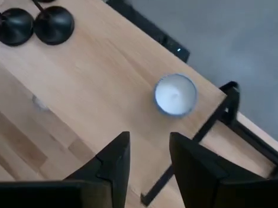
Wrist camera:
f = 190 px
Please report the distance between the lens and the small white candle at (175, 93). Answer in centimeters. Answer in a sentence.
Looking through the camera, the small white candle at (175, 93) is about 27.1 cm away.
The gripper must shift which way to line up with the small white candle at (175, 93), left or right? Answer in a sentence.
To bring the tool in line with the small white candle at (175, 93), nudge it right.
